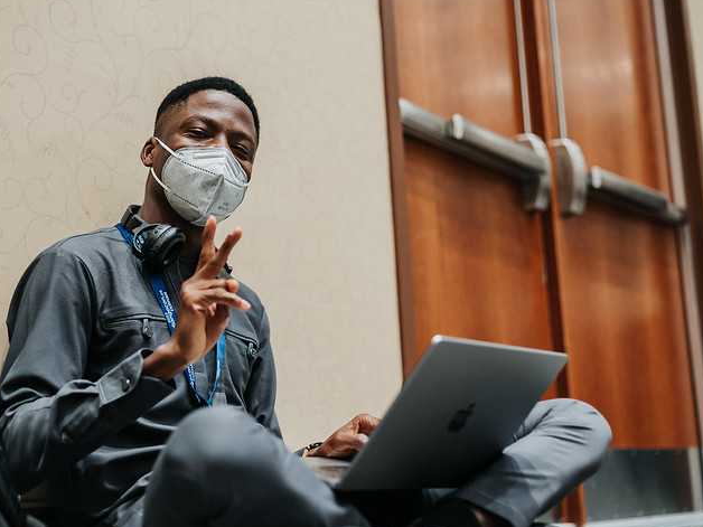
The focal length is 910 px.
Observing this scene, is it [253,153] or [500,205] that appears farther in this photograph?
[500,205]

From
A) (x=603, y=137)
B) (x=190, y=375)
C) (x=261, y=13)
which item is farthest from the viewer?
(x=603, y=137)

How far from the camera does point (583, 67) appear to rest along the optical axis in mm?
3340

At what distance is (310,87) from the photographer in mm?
2242

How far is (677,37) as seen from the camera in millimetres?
3831

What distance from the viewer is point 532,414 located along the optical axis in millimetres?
1399

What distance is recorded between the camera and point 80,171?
5.47 feet

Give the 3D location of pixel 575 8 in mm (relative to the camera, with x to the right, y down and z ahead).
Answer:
(817, -930, 3360)

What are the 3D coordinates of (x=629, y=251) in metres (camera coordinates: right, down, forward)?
(1.03, -0.05, 3.41)

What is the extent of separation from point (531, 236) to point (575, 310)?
29cm

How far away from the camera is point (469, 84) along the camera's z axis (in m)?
2.88

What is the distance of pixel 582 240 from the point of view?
3.16 meters

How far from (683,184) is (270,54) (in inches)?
87.8

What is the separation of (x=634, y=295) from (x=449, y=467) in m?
2.34

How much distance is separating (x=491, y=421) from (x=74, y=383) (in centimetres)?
56

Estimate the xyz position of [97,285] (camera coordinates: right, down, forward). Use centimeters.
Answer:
(-39, 3, 139)

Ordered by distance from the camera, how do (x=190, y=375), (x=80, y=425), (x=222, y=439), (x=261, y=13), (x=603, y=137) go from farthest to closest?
(x=603, y=137), (x=261, y=13), (x=190, y=375), (x=80, y=425), (x=222, y=439)

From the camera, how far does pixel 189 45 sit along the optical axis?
76.2 inches

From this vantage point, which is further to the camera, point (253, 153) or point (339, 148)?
point (339, 148)

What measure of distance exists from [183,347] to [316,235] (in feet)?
3.29

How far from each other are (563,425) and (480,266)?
151 cm

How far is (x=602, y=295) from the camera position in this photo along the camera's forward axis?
3.20 m

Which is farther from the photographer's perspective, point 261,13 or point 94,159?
point 261,13
